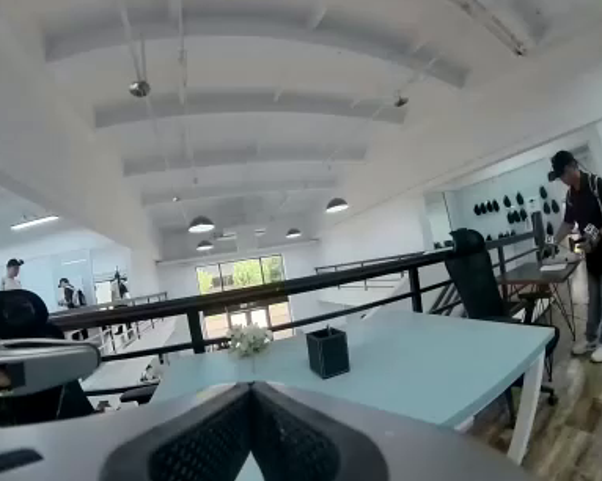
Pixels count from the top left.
1. What's the depth of the point at (437, 318) in this frame in cm? Tell me briefly.
Close to 105 cm.
2. Estimate the camera's range to the point at (233, 203). (Unit: cm) Tell me briefly.
About 617 cm from the camera.
3. How far is the point at (186, 252) from me, looking through this camera in cm? Tell me briefly.
That's 613 cm.
